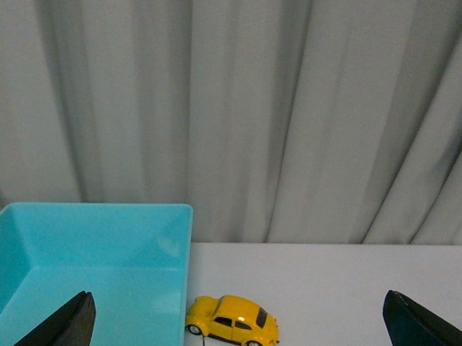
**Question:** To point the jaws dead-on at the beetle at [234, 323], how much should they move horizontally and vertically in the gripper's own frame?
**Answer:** right 2.9 centimeters and down 22.4 centimeters

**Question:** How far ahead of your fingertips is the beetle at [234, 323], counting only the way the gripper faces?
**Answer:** 20.4 centimeters

